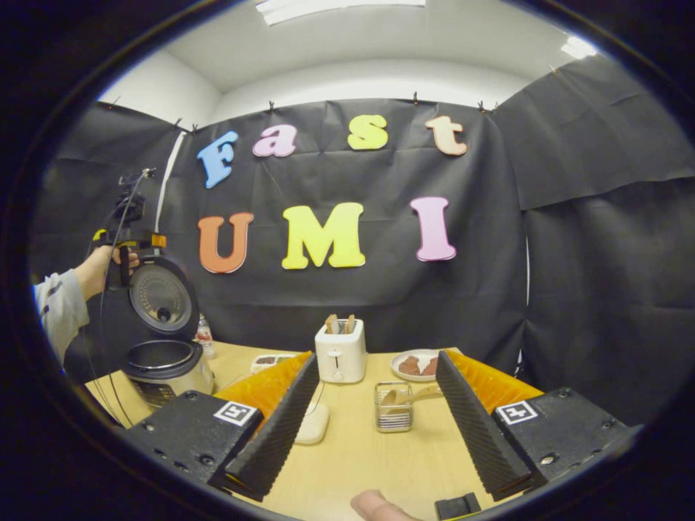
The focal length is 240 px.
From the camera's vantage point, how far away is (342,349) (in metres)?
0.574

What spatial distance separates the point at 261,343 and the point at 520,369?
1.266 meters

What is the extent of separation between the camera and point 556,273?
0.655m

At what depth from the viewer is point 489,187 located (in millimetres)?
887

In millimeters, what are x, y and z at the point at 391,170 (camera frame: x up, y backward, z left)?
(474, -986, -192)

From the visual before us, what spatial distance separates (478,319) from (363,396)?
2.095 ft

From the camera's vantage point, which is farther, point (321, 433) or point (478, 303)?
point (478, 303)

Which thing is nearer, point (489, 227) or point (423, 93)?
point (489, 227)

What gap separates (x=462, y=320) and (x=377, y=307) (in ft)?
1.213

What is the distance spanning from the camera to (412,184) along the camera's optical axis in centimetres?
95.6

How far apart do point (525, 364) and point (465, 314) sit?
47.8cm

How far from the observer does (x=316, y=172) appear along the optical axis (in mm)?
1020

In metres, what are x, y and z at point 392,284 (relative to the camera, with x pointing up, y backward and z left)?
(-0.111, -0.914, -0.178)

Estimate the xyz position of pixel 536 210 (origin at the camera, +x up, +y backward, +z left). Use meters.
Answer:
(0.261, -0.758, -0.830)

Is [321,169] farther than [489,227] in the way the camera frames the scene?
Yes

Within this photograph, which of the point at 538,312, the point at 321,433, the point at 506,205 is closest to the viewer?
the point at 321,433

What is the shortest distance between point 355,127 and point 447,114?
1.739 ft

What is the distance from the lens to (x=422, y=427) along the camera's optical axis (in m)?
0.345

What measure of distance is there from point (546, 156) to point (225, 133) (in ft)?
5.356

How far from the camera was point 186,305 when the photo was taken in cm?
49.5

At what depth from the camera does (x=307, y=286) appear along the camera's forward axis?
96.8cm

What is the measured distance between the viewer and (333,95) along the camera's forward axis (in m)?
1.082

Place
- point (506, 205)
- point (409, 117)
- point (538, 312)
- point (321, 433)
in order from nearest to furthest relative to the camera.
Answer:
1. point (321, 433)
2. point (538, 312)
3. point (506, 205)
4. point (409, 117)
